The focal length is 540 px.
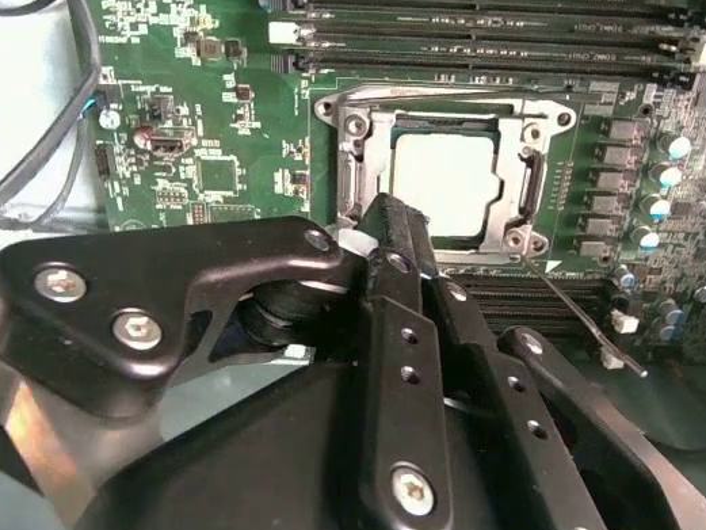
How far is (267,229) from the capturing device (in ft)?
0.35

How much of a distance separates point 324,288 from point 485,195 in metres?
0.13

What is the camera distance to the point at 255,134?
220mm

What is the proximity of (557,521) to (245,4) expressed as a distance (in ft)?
0.64

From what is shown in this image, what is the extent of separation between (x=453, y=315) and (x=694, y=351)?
215 millimetres

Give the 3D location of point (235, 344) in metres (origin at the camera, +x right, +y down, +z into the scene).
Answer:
(-0.023, 0.016, 0.105)

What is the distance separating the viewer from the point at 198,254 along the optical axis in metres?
0.09

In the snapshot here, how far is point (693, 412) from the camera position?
0.24 metres

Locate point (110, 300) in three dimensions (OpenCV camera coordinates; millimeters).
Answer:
(-33, 5, 72)

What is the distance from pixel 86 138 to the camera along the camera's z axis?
0.776 feet

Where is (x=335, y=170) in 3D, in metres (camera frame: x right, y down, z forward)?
(-0.007, -0.040, 0.226)

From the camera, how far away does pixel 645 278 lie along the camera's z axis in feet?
0.81

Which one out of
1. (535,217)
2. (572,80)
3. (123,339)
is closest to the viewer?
(123,339)

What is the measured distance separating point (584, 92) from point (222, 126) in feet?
0.48

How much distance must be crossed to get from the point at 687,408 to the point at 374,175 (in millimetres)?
178

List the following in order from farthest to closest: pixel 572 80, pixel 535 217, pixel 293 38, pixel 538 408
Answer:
pixel 535 217 → pixel 572 80 → pixel 293 38 → pixel 538 408

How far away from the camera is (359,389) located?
0.08 meters

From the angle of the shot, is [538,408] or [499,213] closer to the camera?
[538,408]

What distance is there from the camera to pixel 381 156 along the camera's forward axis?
0.704 ft

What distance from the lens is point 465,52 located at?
7.89 inches

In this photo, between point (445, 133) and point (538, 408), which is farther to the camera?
point (445, 133)

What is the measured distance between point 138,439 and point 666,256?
244mm

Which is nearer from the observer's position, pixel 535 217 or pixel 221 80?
pixel 221 80
